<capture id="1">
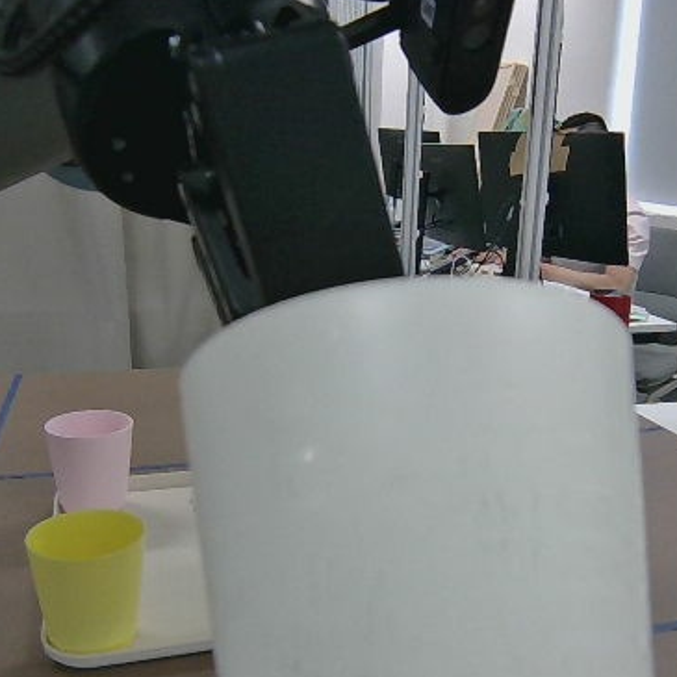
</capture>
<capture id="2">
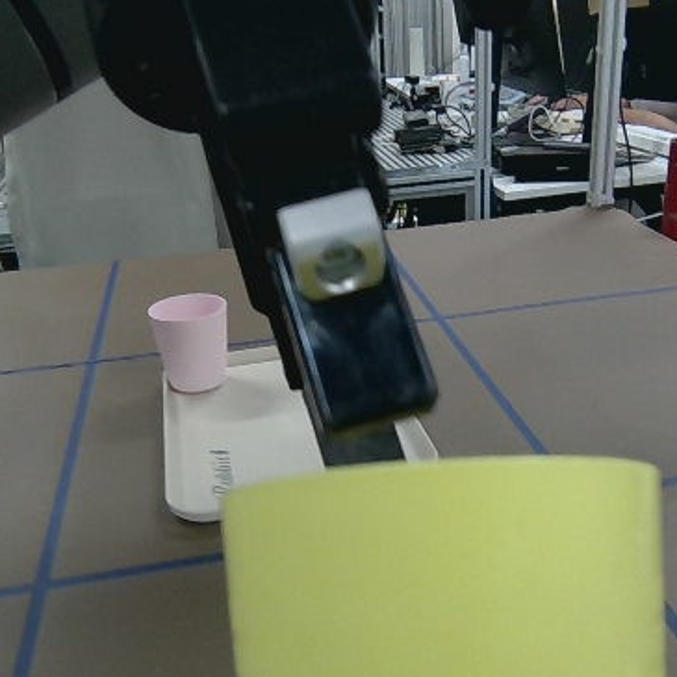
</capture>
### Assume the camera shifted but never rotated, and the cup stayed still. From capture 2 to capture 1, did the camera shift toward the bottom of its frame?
no

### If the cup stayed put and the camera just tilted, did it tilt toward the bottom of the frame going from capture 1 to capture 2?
yes

